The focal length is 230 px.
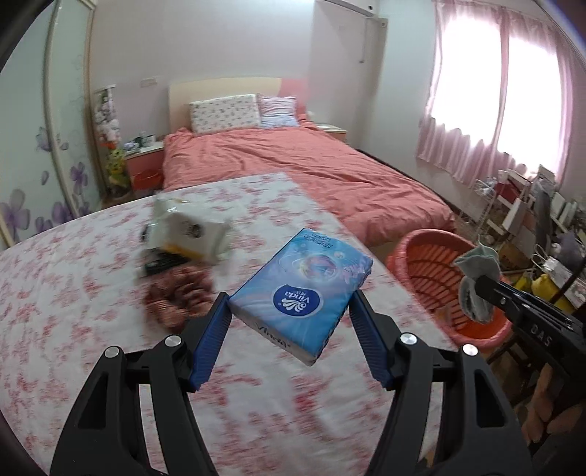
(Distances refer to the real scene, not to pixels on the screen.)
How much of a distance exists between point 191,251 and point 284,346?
215 mm

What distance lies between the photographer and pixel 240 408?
15.5 cm

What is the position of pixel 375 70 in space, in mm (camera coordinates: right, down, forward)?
(1191, -2416, 2395)

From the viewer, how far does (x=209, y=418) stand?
0.142 m

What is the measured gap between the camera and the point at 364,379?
183mm

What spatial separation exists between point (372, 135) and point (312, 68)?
1307 mm

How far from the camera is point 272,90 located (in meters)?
2.053

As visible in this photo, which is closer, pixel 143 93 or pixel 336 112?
pixel 143 93

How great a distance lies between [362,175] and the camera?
126.6 centimetres

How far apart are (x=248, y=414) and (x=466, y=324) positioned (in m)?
0.496

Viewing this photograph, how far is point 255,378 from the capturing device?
0.592ft

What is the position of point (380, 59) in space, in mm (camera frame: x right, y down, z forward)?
(1244, -2527, 2241)

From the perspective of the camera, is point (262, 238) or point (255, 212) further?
point (255, 212)

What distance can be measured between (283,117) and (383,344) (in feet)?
8.005

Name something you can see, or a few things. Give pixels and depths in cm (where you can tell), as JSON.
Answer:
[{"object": "dark tube", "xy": [161, 262], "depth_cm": 27.0}, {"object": "brown scrunchie", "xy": [176, 297], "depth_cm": 21.5}, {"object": "floral table", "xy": [73, 330]}, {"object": "white wipes packet", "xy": [187, 231], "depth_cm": 26.0}, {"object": "blue Vinda tissue pack", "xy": [300, 293], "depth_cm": 10.9}, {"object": "basket", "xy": [421, 242], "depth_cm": 41.6}]

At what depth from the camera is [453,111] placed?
66.36 inches

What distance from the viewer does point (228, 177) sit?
108.4 centimetres

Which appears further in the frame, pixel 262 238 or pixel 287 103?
pixel 287 103
